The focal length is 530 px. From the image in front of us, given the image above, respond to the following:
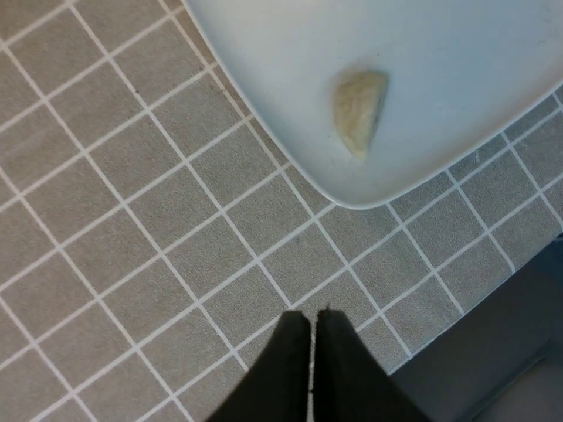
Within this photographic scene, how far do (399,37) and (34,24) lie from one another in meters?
0.230

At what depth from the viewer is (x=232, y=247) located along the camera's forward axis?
348mm

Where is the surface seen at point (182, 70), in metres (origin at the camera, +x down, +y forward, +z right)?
(-0.090, 0.344, -0.063)

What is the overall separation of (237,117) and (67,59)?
0.360 feet

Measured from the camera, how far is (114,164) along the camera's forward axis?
34.0 centimetres

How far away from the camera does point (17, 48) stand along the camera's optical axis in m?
0.334

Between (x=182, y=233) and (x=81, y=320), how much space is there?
8.3 cm

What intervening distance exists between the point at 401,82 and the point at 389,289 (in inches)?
5.51

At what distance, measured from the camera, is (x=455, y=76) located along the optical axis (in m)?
0.357

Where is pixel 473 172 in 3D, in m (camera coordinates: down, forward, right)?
(-0.027, 0.366, 0.134)

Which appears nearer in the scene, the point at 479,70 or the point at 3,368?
the point at 3,368

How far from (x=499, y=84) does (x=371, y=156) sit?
0.339ft

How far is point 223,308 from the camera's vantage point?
34.8 centimetres

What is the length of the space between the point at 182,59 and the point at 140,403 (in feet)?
0.728

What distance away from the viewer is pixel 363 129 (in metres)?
0.334

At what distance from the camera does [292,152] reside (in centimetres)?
33.5

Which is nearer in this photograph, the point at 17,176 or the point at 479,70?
the point at 17,176

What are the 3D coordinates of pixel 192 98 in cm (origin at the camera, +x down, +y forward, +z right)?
(-7.2, 34.4, -5.7)

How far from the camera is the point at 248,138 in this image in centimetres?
34.9

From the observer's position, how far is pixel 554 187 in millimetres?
373
